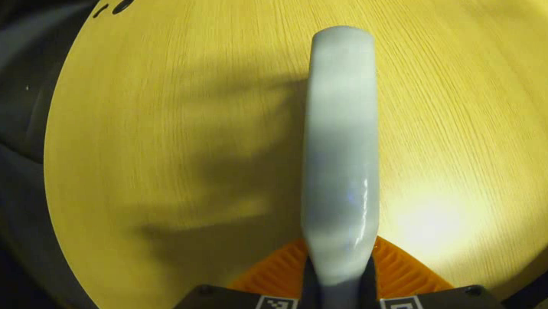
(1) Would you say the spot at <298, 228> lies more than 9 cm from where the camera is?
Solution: yes
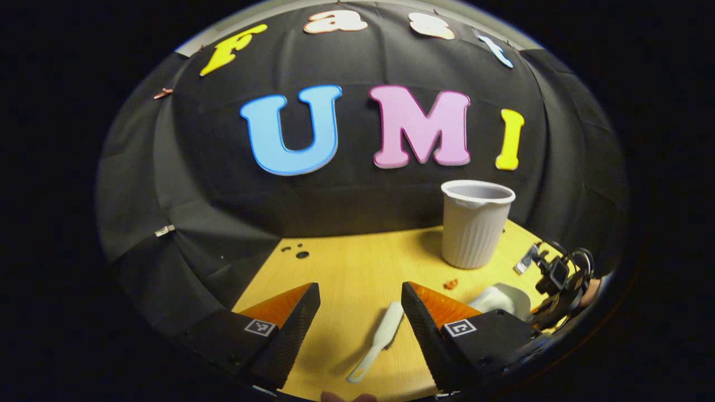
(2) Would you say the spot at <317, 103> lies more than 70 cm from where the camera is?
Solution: no
